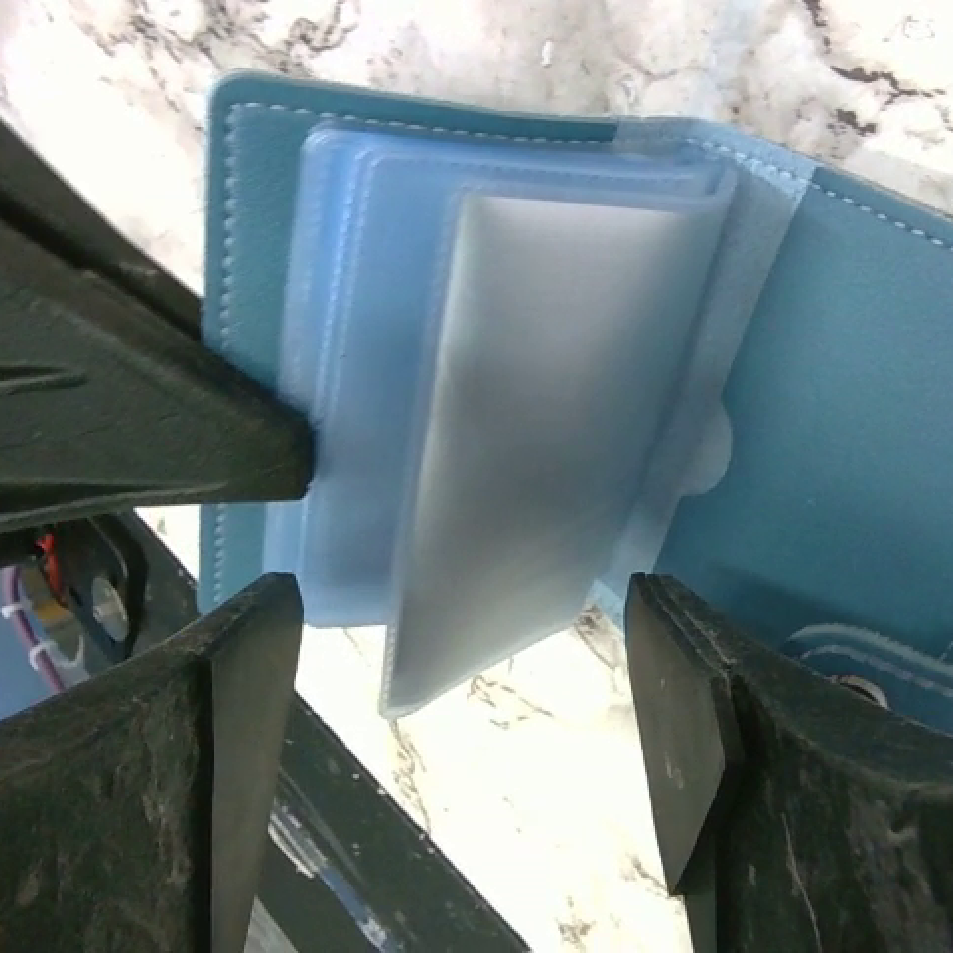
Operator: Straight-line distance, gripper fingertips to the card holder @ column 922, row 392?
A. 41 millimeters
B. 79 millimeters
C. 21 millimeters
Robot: B
